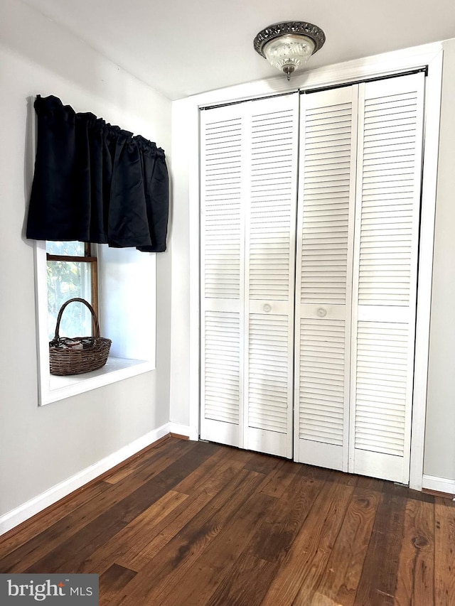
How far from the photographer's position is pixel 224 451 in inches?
109

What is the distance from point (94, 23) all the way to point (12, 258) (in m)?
1.16

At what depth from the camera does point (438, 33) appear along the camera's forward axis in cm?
204

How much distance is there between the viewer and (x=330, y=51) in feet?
7.31

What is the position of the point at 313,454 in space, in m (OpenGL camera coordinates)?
(0.52, -0.91, -2.57)

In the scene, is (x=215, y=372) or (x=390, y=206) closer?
(x=390, y=206)

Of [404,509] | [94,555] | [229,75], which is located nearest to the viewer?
[94,555]

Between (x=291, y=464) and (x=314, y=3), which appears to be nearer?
(x=314, y=3)

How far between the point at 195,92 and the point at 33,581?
2709 mm

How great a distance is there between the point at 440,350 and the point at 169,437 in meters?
1.83

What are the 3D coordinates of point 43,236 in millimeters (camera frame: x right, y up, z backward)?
(-837, 303, -1933)

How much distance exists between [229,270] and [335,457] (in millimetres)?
1306

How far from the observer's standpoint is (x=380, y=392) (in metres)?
2.38

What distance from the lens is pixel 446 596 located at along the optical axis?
5.16 feet

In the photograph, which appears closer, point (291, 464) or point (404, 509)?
point (404, 509)

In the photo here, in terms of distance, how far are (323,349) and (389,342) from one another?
373 mm

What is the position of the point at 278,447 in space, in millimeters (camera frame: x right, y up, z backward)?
(319, -905, -2672)

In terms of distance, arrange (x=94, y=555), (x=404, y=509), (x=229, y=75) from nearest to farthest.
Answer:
(x=94, y=555), (x=404, y=509), (x=229, y=75)

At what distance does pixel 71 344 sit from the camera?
2.50m

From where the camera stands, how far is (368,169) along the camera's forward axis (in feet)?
7.64

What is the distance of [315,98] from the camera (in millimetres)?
2432

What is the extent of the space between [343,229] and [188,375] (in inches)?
55.7

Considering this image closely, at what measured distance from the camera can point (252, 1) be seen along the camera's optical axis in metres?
1.80
